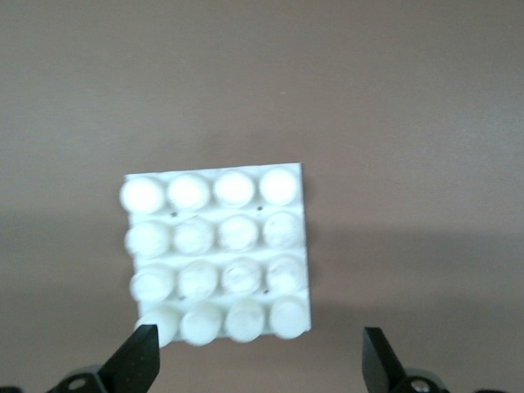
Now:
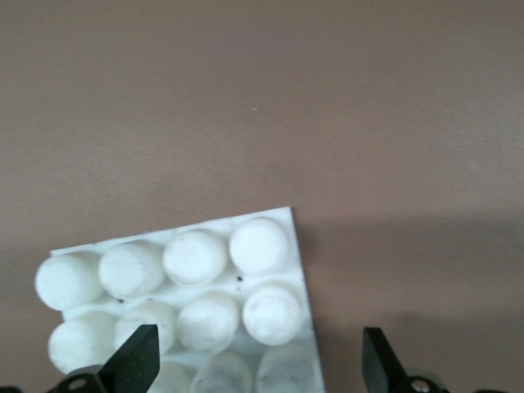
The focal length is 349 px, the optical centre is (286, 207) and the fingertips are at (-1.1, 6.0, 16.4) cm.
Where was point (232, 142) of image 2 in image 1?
[265, 113]
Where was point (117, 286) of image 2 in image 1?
[179, 201]
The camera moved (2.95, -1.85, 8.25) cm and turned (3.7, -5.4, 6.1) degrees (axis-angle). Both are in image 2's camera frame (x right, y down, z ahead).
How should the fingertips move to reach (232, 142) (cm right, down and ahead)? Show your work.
Same point in image 1: (265, 113)
Lens distortion: small
Without the rotation = (265, 113) rotated by (-3.7, 5.4, -6.1) degrees = (289, 138)
Disparity in x = 289 − 232 = 57 px
Pixels from centre = 289 − 286 = 3 px
Depth = (focal length × move right − pixels from centre × move ahead) / disparity = (349 × 2.95 − 3 × 8.25) / 57 = (1029.55 − 24.75) / 57 = 1004.8 / 57 = 17.6 cm
Right of the camera = (x − centre x) × depth / focal length = (232 − 286) × 17.6 / 349 = -2.7 cm
Down from the camera = (y − centre y) × depth / focal length = (142 − 207) × 17.6 / 349 = -3.3 cm
Offset = (right, down, depth) − fingertips = (-2.7, -3.3, 17.6) − (-1.1, 6.0, 16.4) = (-1.6, -9.3, 1.2) cm
Would closing now pinch that exact spot? no
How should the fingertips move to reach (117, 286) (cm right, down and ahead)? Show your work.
Same point in image 1: (179, 201)
Lens distortion: small
Without the rotation = (179, 201) rotated by (-3.7, 5.4, -6.1) degrees = (215, 233)
Disparity in x = 215 − 117 = 98 px
Pixels from centre = 215 − 286 = -71 px
Depth = (focal length × move right − pixels from centre × move ahead) / disparity = (349 × 2.95 − (-71) × 8.25) / 98 = (1029.55 − (-585.75)) / 98 = 1615.3 / 98 = 16.5 cm
Right of the camera = (x − centre x) × depth / focal length = (117 − 286) × 16.5 / 349 = -8.0 cm
Down from the camera = (y − centre y) × depth / focal length = (286 − 207) × 16.5 / 349 = 3.7 cm
Offset = (right, down, depth) − fingertips = (-8.0, 3.7, 16.5) − (-1.1, 6.0, 16.4) = (-6.9, -2.3, 0.1) cm
Would closing now pinch that exact spot? no
